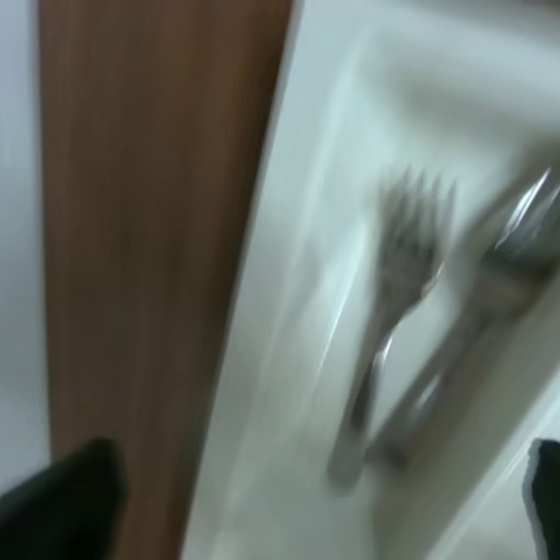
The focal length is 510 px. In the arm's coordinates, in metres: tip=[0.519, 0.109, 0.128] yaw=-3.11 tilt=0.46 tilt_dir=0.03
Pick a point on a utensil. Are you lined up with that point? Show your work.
Utensil: at (549, 201)
Spot straight below the gripper: (465, 245)
Error right in the image ≈ 0.028 m
Error up in the image ≈ 0.021 m
Image right, in the arm's axes = (cos(yaw), sin(yaw)) = (cos(-3.11), sin(-3.11)) = (-1.000, -0.032)
Image up, in the arm's axes = (-sin(yaw), cos(yaw)) = (0.032, -1.000)
Move = error right × image right + error up × image up = 0.028 × (-1.000, -0.032) + 0.021 × (0.032, -1.000) = (-0.027, -0.022) m
New position = tip + move = (0.519, 0.109) + (-0.027, -0.022) = (0.492, 0.087) m
Length of the move = √((-0.027)² + (-0.022)²) = 0.035 m
Lined up (within 0.02 m)? 0.035 ≥ 0.02, so no
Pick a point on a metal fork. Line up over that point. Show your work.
Metal fork: at (414, 209)
Spot straight below the gripper: (465, 245)
Error right in the image ≈ -0.022 m
Error up in the image ≈ 0.013 m
Image right, in the arm's axes = (cos(yaw), sin(yaw)) = (cos(-3.11), sin(-3.11)) = (-1.000, -0.032)
Image up, in the arm's axes = (-sin(yaw), cos(yaw)) = (0.032, -1.000)
Move = error right × image right + error up × image up = -0.022 × (-1.000, -0.032) + 0.013 × (0.032, -1.000) = (0.022, -0.012) m
New position = tip + move = (0.519, 0.109) + (0.022, -0.012) = (0.541, 0.097) m
Length of the move = √(0.022² + (-0.012)²) = 0.025 m
Already lined up (within 0.02 m)? 0.025 ≥ 0.02, so no
